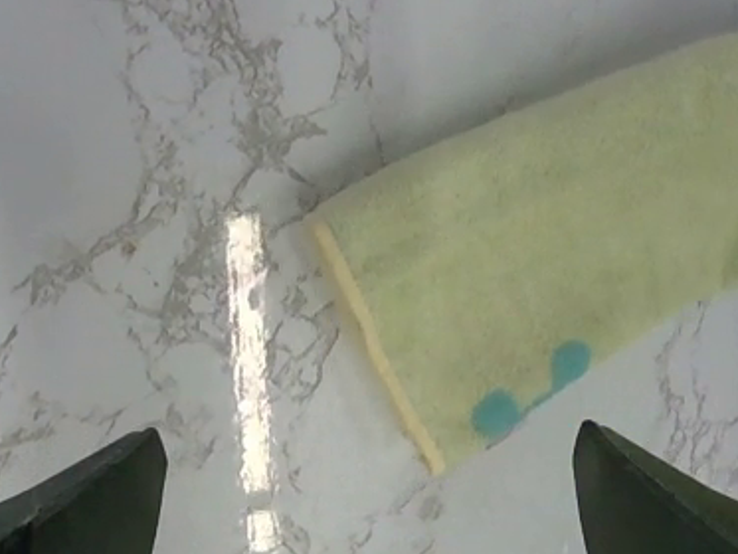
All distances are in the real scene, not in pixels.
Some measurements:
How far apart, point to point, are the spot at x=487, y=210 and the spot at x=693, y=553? In the real scene, the spot at x=487, y=210 and the spot at x=693, y=553 are separated by 210 mm, point to point.
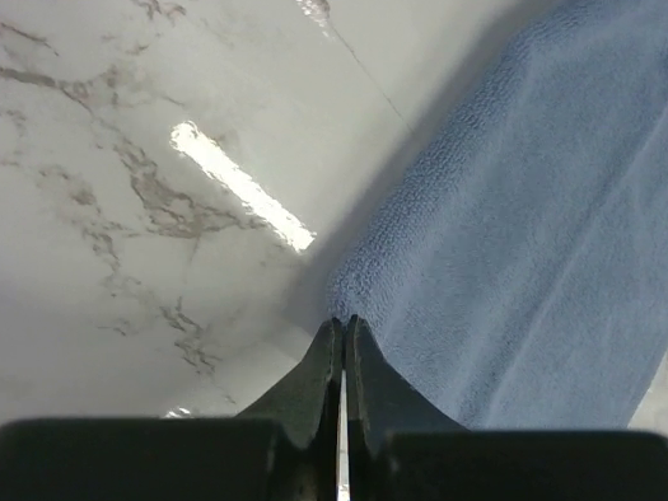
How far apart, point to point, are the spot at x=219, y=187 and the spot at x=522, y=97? In the real scene, the spot at x=219, y=187 and the spot at x=522, y=97 are separated by 121 mm, point to point.
